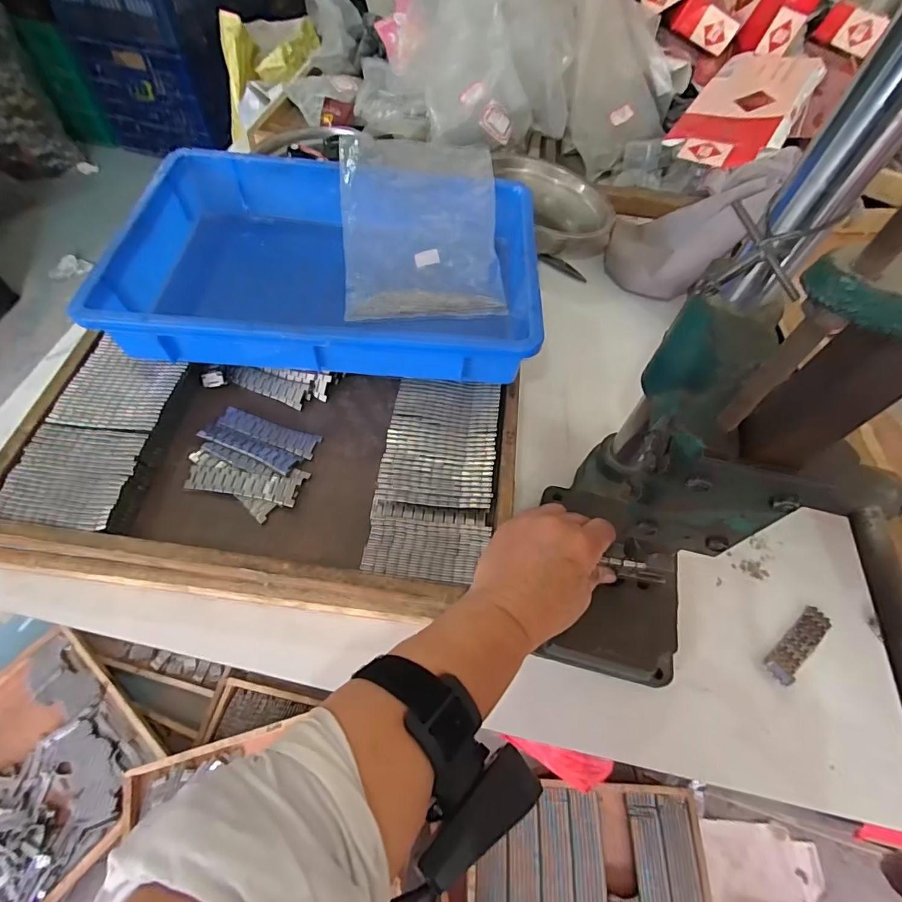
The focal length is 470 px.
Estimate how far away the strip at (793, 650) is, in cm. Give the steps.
Edges: (822, 612), (772, 678)
True span ≈ 6.7 cm
Span in pixels = √((822 - 772)² + (678 - 612)²) = 83 px
Distance = focal length × true span / span in pixels = 470 × 6.7 / 83 = 37.9 cm
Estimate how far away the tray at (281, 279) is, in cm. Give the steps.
Edges: (73, 296), (545, 329)
True span ≈ 46.7 cm
Span in pixels = √((545 - 73)² + (329 - 296)²) = 473 px
Distance = focal length × true span / span in pixels = 470 × 46.7 / 473 = 46.4 cm
